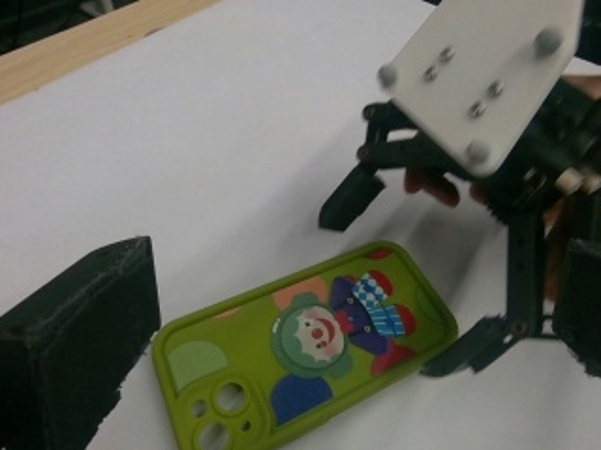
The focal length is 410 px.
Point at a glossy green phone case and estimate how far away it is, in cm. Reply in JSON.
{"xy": [271, 360], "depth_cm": 20.1}
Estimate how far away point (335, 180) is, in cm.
29.6
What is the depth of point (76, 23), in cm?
157.1
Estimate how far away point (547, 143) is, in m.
0.157
